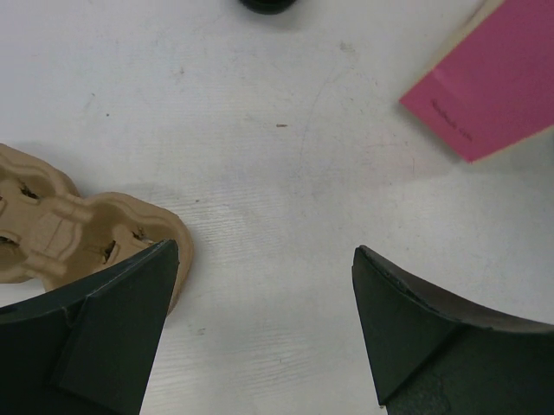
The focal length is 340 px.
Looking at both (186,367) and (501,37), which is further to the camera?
(186,367)

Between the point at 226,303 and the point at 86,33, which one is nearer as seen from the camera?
the point at 226,303

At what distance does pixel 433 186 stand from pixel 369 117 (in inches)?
4.28

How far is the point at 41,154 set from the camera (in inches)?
13.40

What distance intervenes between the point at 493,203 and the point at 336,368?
263 mm

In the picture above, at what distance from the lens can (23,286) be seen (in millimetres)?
318

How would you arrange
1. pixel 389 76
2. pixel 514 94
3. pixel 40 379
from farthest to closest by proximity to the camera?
1. pixel 389 76
2. pixel 514 94
3. pixel 40 379

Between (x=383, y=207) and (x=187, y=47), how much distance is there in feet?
0.929

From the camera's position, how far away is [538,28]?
0.789 feet

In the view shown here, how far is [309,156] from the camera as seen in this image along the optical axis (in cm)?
37.6

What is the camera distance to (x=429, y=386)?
7.4 cm

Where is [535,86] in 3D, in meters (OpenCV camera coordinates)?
(0.211, -0.101, 0.273)

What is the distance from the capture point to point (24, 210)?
0.307 meters

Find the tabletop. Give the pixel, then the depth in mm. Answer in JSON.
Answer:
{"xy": [286, 173], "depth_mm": 370}

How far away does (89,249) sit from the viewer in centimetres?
29.0

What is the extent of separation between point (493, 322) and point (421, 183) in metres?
0.348

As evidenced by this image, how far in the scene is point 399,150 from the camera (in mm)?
392

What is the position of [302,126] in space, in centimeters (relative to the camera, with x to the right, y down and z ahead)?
(3.1, -9.5, 38.1)
